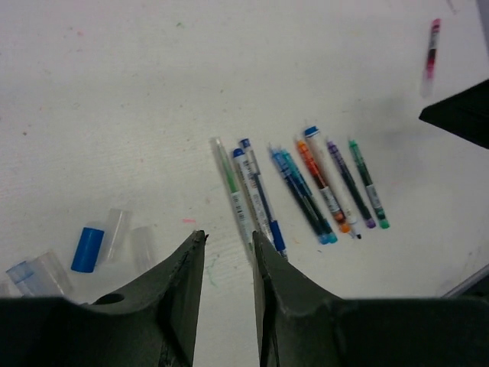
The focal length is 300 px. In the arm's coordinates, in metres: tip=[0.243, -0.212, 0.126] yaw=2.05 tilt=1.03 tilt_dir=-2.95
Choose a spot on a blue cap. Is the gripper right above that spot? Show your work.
Blue cap: pixel (90, 240)
Going straight down, the gripper lands at: (178, 230)
Gap right in the image ≈ -0.066 m
Gap up in the image ≈ -0.007 m
Image right, in the arm's axes = (cos(yaw), sin(yaw)) = (cos(2.05), sin(2.05)) = (-0.461, 0.887)
Image up, in the arm's axes = (-sin(yaw), cos(yaw)) = (-0.887, -0.461)
Move = gap right · image right + gap up · image up = -0.066 · (-0.461, 0.887) + (-0.007) · (-0.887, -0.461) = (0.037, -0.055) m
Goal = tip + move = (0.243, -0.212) + (0.037, -0.055) = (0.280, -0.267) m
Distance to move = √(0.037² + (-0.055)²) = 0.066 m
Lined up (within 0.02 m)? 0.066 ≥ 0.02, so no
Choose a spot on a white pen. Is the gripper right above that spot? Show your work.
White pen: pixel (325, 162)
Going straight down, the gripper lands at: (178, 230)
Gap right in the image ≈ 0.152 m
Gap up in the image ≈ 0.071 m
Image right, in the arm's axes = (cos(yaw), sin(yaw)) = (cos(2.05), sin(2.05)) = (-0.461, 0.887)
Image up, in the arm's axes = (-sin(yaw), cos(yaw)) = (-0.887, -0.461)
Move = gap right · image right + gap up · image up = 0.152 · (-0.461, 0.887) + 0.071 · (-0.887, -0.461) = (-0.133, 0.102) m
Goal = tip + move = (0.243, -0.212) + (-0.133, 0.102) = (0.110, -0.110) m
Distance to move = √((-0.133)² + 0.102²) = 0.168 m
Lined up (within 0.02 m)? 0.168 ≥ 0.02, so no
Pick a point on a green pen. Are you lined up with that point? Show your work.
Green pen: pixel (367, 181)
Going straight down, the gripper lands at: (178, 230)
Gap right in the image ≈ 0.222 m
Gap up in the image ≈ 0.056 m
Image right, in the arm's axes = (cos(yaw), sin(yaw)) = (cos(2.05), sin(2.05)) = (-0.461, 0.887)
Image up, in the arm's axes = (-sin(yaw), cos(yaw)) = (-0.887, -0.461)
Move = gap right · image right + gap up · image up = 0.222 · (-0.461, 0.887) + 0.056 · (-0.887, -0.461) = (-0.152, 0.171) m
Goal = tip + move = (0.243, -0.212) + (-0.152, 0.171) = (0.091, -0.041) m
Distance to move = √((-0.152)² + 0.171²) = 0.229 m
Lined up (within 0.02 m)? 0.229 ≥ 0.02, so no
